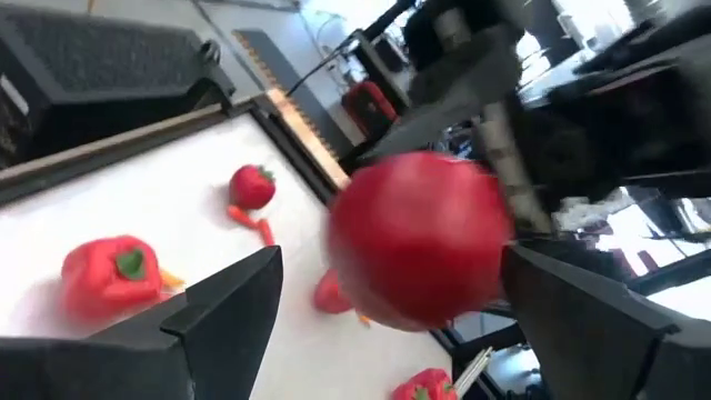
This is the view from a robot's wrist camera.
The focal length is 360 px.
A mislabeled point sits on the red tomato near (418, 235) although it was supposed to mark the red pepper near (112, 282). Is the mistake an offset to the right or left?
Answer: Right
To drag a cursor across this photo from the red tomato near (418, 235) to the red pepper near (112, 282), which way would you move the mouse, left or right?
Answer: Left
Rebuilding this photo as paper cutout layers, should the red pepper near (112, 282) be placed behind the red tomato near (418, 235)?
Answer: Yes
